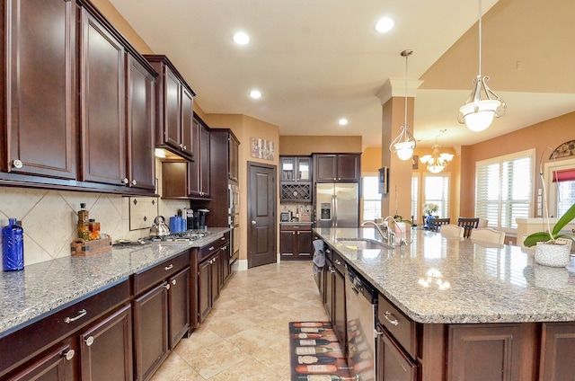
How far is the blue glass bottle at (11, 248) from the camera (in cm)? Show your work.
Edge pixels: (12, 218), (13, 271)
Physical size: about 28.2 cm
Size in pixels = sqrt((13 - 12)^2 + (271 - 218)^2) = 53 px
Focal length: about 250 px
Distance = focal length * physical size / size in pixels = 250 * 28.2 / 53 = 133.0 cm
